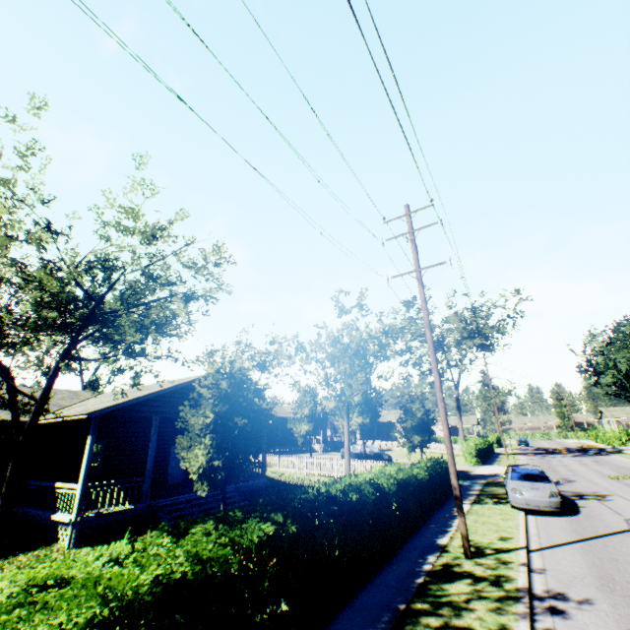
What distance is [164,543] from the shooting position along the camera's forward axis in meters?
4.44

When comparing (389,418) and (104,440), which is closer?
(104,440)

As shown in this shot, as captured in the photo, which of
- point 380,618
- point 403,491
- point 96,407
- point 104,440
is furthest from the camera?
point 104,440

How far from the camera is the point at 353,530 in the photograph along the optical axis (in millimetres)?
7793

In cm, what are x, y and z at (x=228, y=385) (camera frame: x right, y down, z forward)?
(-312, 255, 1142)

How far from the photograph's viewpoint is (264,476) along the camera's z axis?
62.2 ft

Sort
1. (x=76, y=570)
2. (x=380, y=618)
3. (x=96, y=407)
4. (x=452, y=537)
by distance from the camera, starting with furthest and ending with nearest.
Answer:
(x=96, y=407), (x=452, y=537), (x=380, y=618), (x=76, y=570)

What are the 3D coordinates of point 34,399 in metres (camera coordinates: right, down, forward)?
(-6.22, 1.87, 6.99)

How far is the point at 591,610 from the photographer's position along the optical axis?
6.15 m

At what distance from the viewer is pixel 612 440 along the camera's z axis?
49688 mm

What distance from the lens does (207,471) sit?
34.6ft

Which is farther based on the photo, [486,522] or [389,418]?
[389,418]

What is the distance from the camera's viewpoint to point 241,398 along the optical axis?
36.1 ft

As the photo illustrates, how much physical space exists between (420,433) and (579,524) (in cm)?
1147

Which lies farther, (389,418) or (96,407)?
(389,418)

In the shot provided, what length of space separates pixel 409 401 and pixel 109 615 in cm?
2317

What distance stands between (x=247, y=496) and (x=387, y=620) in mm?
13778

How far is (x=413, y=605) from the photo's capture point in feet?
20.9

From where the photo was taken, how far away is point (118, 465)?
16.9m

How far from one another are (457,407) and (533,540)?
35.7m

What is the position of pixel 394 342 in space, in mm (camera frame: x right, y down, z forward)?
(4422, 1511, 17578)

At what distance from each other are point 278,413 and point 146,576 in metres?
37.6

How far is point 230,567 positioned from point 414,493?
395 inches
